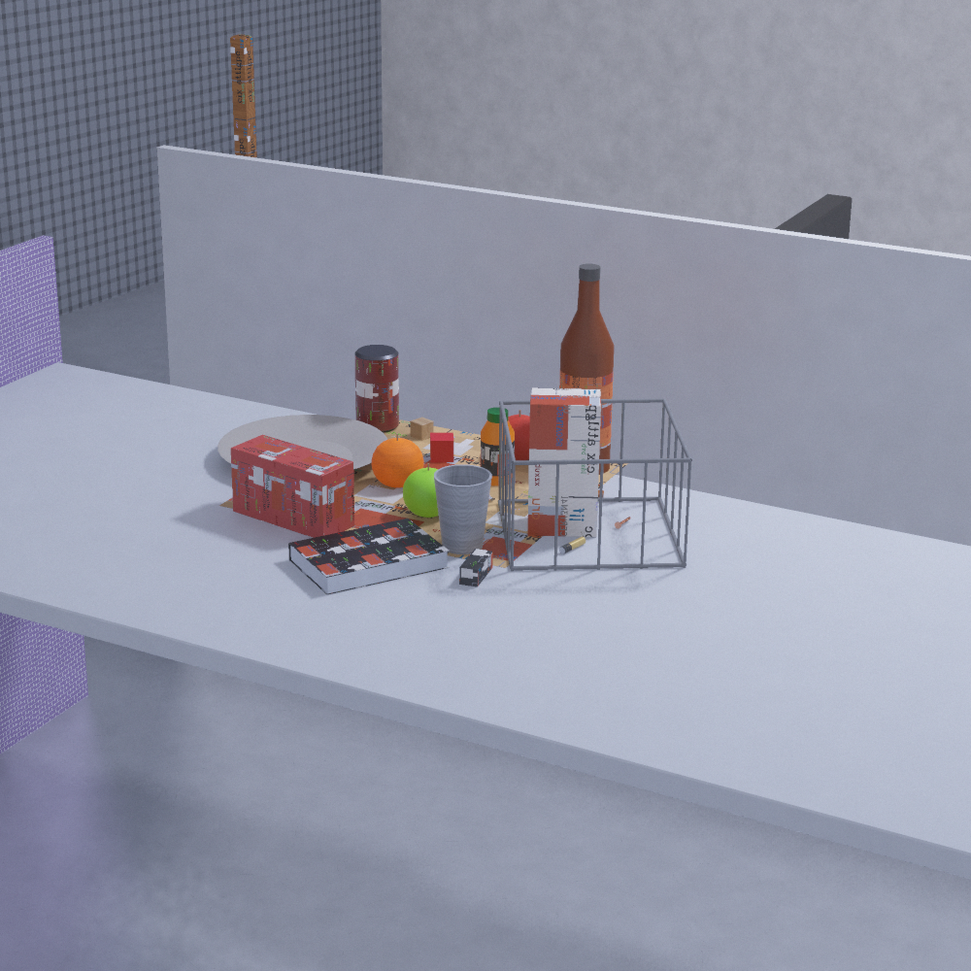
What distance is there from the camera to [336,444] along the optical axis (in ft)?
9.580

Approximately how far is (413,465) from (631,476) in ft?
1.866

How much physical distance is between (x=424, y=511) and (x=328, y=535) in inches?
6.16

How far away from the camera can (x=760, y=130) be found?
5897 mm

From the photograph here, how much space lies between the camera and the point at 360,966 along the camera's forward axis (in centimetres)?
279.1

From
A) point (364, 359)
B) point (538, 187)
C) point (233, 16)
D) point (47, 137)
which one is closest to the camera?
point (364, 359)

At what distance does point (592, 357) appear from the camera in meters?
2.754

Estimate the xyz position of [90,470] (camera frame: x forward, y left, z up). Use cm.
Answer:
(282.7, 56.8, 2.2)

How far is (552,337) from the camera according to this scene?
318.3 cm

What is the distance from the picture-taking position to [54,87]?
5367 millimetres

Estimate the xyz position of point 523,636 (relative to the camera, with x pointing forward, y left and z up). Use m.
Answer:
(2.353, -0.046, -0.181)

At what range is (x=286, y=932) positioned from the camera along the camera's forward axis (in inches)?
112.78

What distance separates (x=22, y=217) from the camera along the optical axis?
537.2 centimetres

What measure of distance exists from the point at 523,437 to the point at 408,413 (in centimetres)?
56.8

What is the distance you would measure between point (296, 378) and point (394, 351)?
54.3 centimetres

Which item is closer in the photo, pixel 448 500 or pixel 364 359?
pixel 448 500

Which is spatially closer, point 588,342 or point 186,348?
point 588,342
